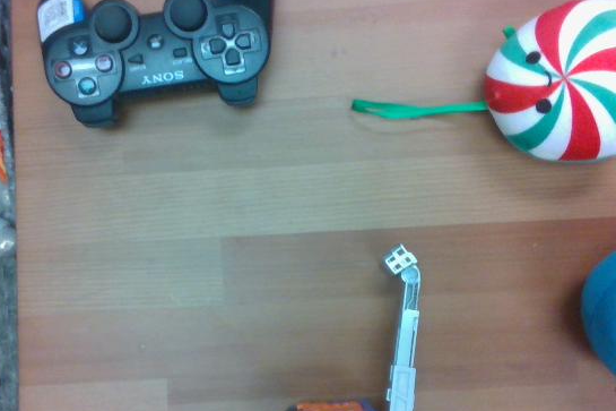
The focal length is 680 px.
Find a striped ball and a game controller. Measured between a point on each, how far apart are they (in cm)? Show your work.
Striped ball: pixel (554, 80), depth ~ 40.7 cm
Game controller: pixel (159, 46), depth ~ 43.4 cm
Offset across the image ~ 23.8 cm
Depth offset = 43.4 - 40.7 = 2.7 cm
Distance = sqrt(offset across the image**2 + depth offset**2) = sqrt(23.8**2 + 2.7**2) = 24.0 cm
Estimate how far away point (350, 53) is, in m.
0.48
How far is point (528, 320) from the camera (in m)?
0.46
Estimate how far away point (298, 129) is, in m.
0.48
